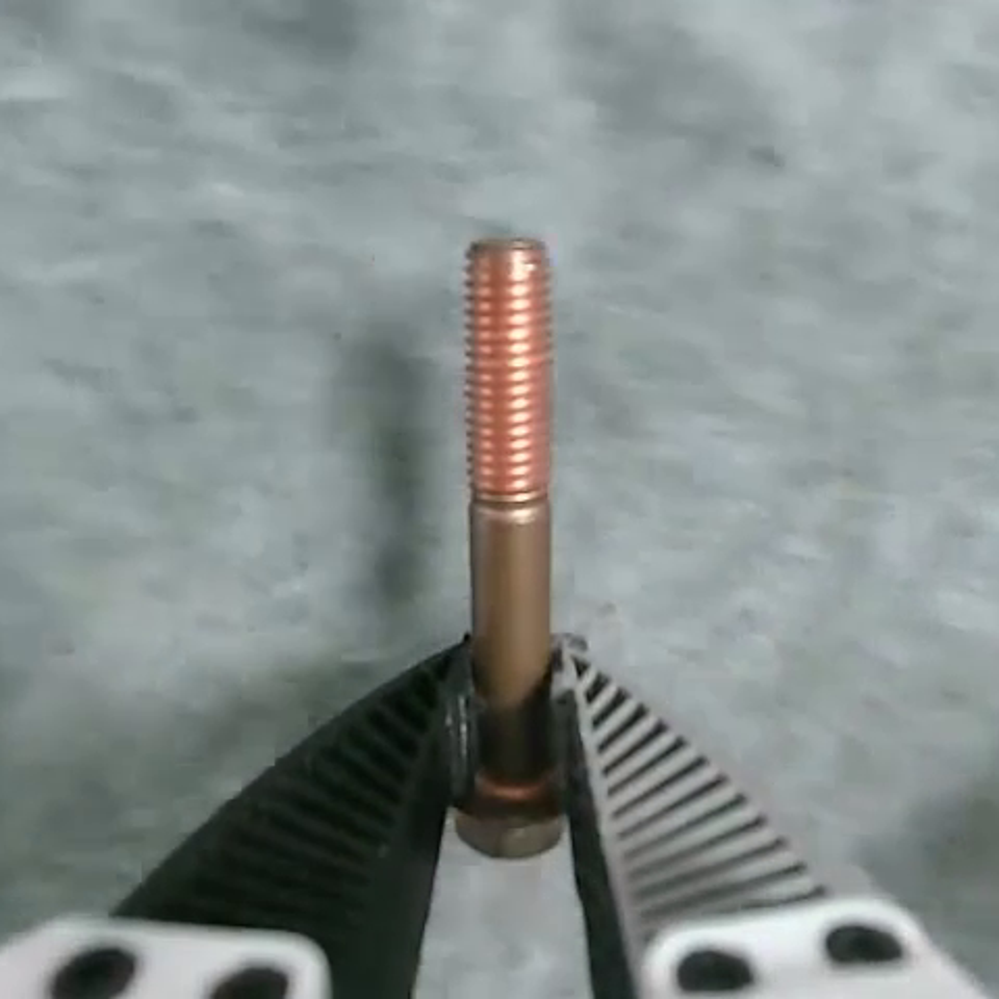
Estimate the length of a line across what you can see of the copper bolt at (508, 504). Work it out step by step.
Actual span ≈ 7.7 cm
Edges: (508, 240), (508, 854)
Span in pixels = 854 - 240 = 614 px
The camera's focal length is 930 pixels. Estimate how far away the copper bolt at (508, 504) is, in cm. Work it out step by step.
Depth = focal length · actual span / span in pixels = 930 · 7.7 / 614 = 11.7 cm
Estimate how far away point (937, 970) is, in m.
0.070
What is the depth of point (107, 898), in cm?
16.8
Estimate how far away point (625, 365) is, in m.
0.130
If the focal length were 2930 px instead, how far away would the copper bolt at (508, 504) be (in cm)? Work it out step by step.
Depth = focal length · actual span / span in pixels = 2930 · 7.7 / 614 = 36.7 cm
